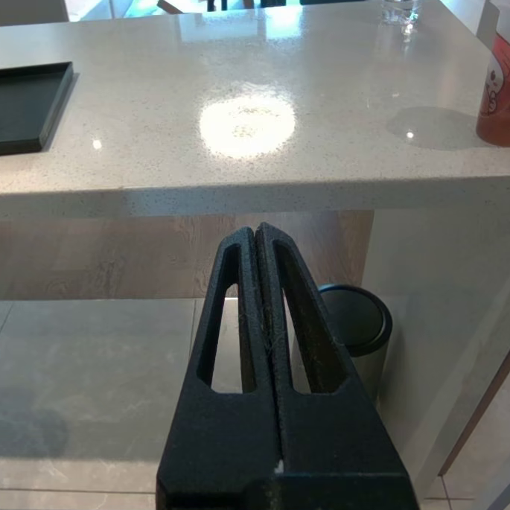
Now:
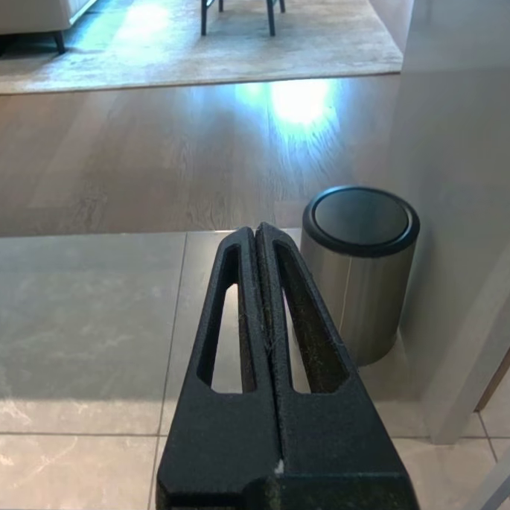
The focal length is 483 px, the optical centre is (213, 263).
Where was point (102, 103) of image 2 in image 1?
hidden
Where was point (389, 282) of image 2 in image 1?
[367, 371]
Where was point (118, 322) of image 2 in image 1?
[138, 387]
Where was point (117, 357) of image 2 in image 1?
[138, 420]
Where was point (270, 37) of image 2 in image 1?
hidden
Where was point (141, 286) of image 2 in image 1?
[156, 352]
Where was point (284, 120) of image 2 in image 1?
hidden
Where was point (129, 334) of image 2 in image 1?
[147, 399]
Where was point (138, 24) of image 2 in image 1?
hidden
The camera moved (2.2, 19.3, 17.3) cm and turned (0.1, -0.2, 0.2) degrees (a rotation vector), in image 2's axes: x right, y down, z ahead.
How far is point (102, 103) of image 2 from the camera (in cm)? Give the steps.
In image 1: hidden, so can't triangulate
Estimated depth ≈ 187.6 cm
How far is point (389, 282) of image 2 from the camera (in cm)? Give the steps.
In image 1: (367, 371)
Lens distortion: small
Without the rotation = (367, 371) rotated by (-0.1, 0.2, -0.2) degrees = (369, 371)
Parallax in y = 371 − 282 = 89 px
Pixels from centre = 371 − 263 = 108 px
Depth = (focal length × move down − pixels from centre × move ahead) ÷ parallax = (483 × 19.3 − 108 × 17.3) ÷ 89 = (9321.9 − 1868.4) ÷ 89 = 7453.5 ÷ 89 = 83.7 cm
